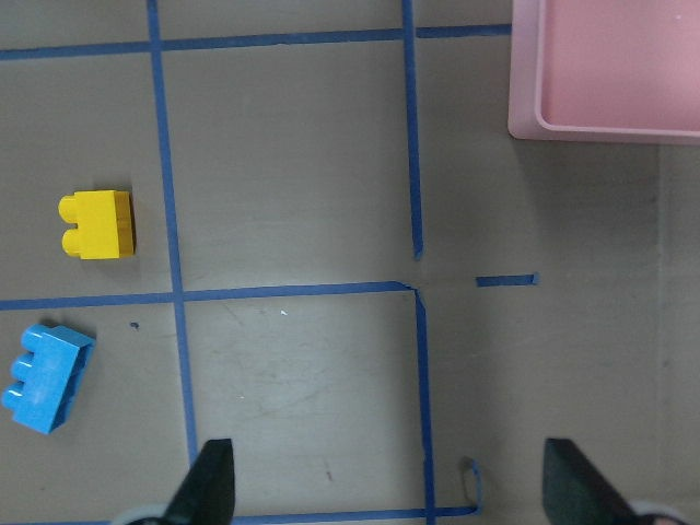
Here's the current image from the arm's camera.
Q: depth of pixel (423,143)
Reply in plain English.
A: By my estimate, pixel (423,143) is 50.5 centimetres from the camera.
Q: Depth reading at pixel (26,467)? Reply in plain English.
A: The estimated depth of pixel (26,467) from the camera is 53.3 centimetres.
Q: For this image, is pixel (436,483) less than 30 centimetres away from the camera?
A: nope
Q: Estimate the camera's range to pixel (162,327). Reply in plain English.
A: From where the picture was taken, pixel (162,327) is about 52.1 centimetres away.
